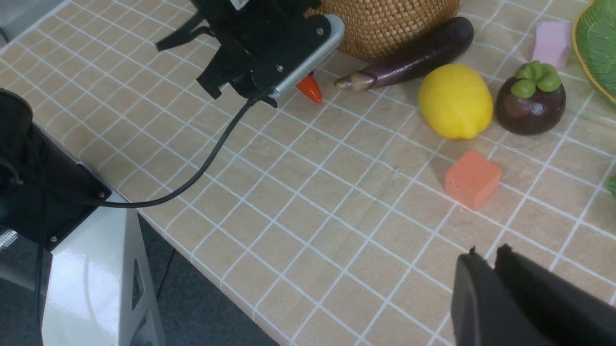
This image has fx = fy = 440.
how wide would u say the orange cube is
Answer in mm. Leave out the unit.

48

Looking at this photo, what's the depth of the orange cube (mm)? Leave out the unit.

397

